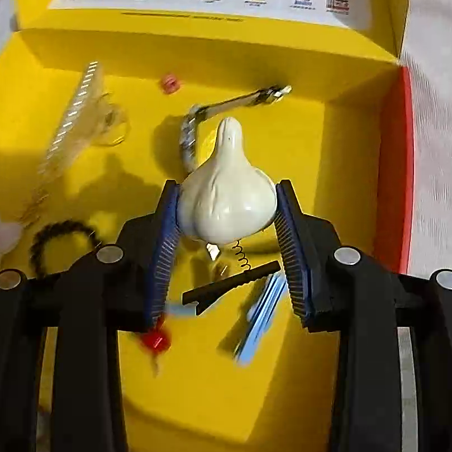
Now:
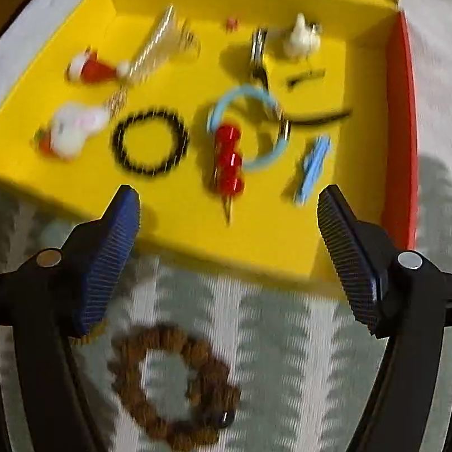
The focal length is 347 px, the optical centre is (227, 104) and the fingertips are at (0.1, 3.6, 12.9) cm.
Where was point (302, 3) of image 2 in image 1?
[264, 53]
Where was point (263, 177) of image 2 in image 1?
[196, 326]
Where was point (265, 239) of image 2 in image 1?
[198, 398]
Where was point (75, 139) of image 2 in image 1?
out of view
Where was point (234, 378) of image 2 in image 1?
out of view
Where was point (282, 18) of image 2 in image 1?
[238, 74]
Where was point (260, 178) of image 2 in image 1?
[193, 327]
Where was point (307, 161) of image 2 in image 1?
[253, 310]
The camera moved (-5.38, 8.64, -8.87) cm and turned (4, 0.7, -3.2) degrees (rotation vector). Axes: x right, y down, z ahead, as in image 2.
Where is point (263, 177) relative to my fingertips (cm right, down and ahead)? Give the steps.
Same point in image 1: (196, 326)
Lens distortion: too large to triangulate
Depth: about 25.9 cm
Right of the camera: about 2.7 cm
Down from the camera: about 5.6 cm
From the fingertips = (right, down, depth) - fingertips = (2.7, 5.6, 25.9) - (0.1, 3.6, 12.9) = (2.6, 2.0, 13.0) cm
Is that point where the fingertips would close? no
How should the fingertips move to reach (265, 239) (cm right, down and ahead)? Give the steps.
Same point in image 1: (198, 398)
Lens distortion: too large to triangulate
Depth: about 23.0 cm
Right of the camera: about 2.7 cm
Down from the camera: about 9.5 cm
From the fingertips = (right, down, depth) - fingertips = (2.7, 9.5, 23.0) - (0.1, 3.6, 12.9) = (2.6, 5.9, 10.1) cm
Is that point where the fingertips would close? no
